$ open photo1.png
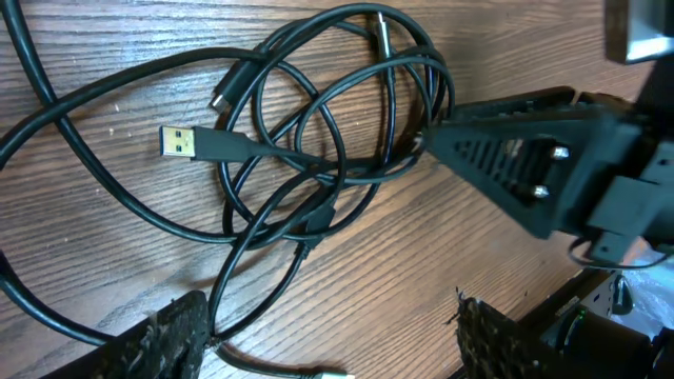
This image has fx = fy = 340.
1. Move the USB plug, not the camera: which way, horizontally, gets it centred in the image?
Right.
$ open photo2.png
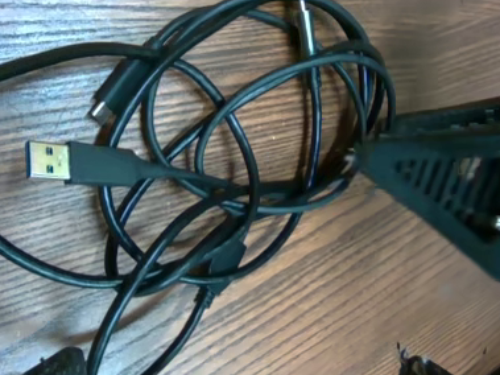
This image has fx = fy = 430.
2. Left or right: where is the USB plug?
Left.
